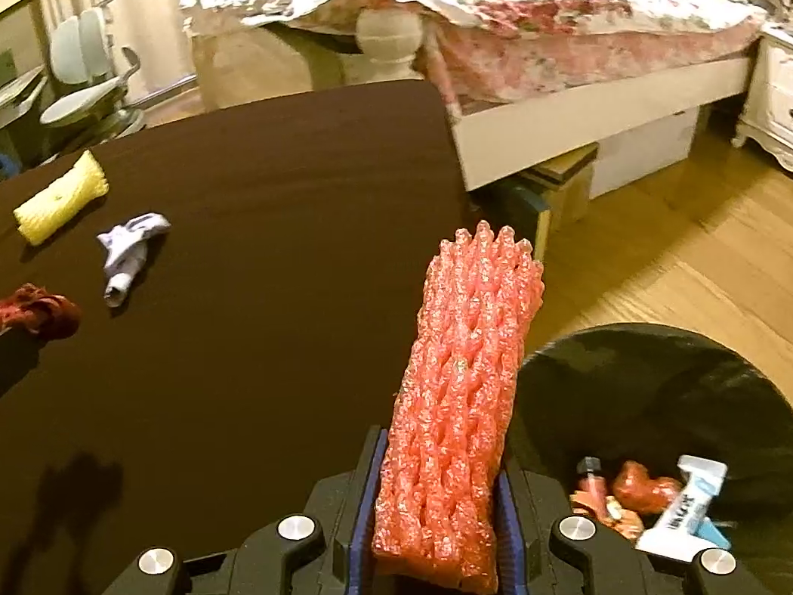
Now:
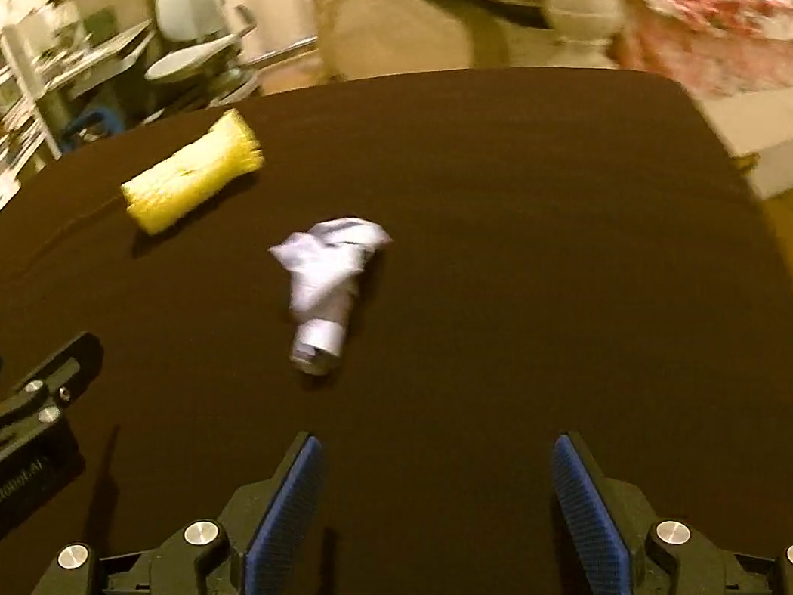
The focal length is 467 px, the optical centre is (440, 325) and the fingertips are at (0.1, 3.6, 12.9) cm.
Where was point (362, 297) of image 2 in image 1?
[148, 261]
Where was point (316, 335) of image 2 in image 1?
[112, 282]
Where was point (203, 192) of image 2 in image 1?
[69, 212]
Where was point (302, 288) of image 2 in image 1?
[110, 257]
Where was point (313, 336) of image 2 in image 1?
[110, 283]
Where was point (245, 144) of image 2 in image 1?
[96, 174]
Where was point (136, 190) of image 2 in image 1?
[23, 213]
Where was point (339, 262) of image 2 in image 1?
[132, 240]
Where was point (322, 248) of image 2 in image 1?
[126, 233]
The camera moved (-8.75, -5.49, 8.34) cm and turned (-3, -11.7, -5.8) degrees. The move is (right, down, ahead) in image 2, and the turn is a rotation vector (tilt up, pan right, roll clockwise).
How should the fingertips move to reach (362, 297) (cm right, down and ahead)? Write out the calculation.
Match in image 1: (148, 261)
Lens distortion: too large to triangulate
Depth by eye ~ 18.5 cm
Right of the camera = (x - centre x) * depth / focal length = (362 - 440) * 18.5 / 467 = -3.1 cm
Down from the camera = (y - centre y) * depth / focal length = (297 - 325) * 18.5 / 467 = -1.1 cm
From the fingertips = (right, down, depth) - fingertips = (-3.1, -1.1, 18.5) - (0.1, 3.6, 12.9) = (-3.2, -4.7, 5.6) cm
If I closed now, would that point be between the fingertips? no
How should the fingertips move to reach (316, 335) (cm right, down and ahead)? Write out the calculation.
Match in image 1: (112, 282)
Lens distortion: too large to triangulate
Depth by eye ~ 15.8 cm
Right of the camera = (x - centre x) * depth / focal length = (316 - 440) * 15.8 / 467 = -4.2 cm
Down from the camera = (y - centre y) * depth / focal length = (335 - 325) * 15.8 / 467 = 0.3 cm
From the fingertips = (right, down, depth) - fingertips = (-4.2, 0.3, 15.8) - (0.1, 3.6, 12.9) = (-4.3, -3.3, 2.9) cm
If I closed now, would that point be between the fingertips? no
